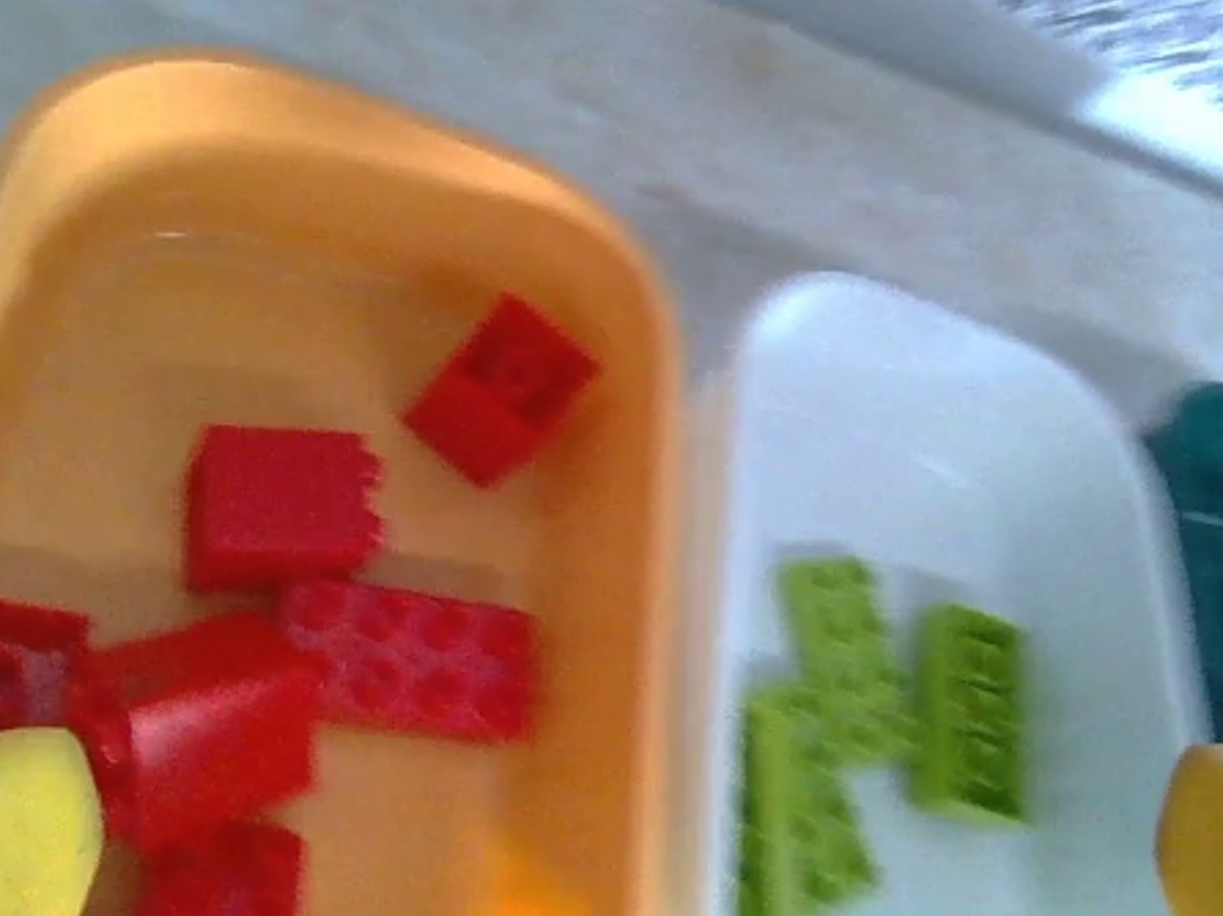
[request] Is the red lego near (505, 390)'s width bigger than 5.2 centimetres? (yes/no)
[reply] no
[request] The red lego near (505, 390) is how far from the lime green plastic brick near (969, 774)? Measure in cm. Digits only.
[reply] 18.2
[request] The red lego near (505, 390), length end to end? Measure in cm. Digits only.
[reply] 4.7
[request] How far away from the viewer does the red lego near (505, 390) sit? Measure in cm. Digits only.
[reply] 28.2
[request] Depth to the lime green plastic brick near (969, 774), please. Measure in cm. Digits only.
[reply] 32.3
